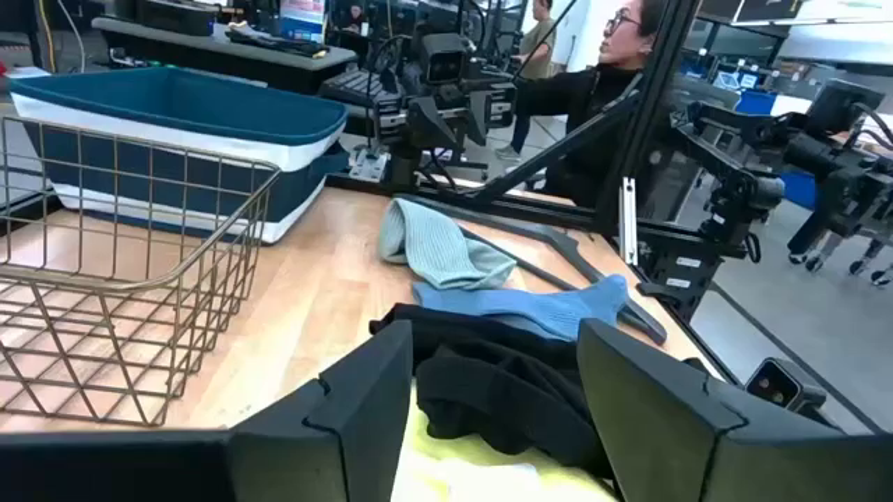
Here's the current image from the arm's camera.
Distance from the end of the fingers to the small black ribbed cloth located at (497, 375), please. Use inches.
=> Approx. 4.4 in.
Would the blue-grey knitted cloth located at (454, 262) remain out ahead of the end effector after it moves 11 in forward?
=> Yes.
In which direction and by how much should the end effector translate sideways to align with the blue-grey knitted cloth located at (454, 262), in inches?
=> Left by 0.3 in.
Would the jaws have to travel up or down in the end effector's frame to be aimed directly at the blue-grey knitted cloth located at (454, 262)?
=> Down.
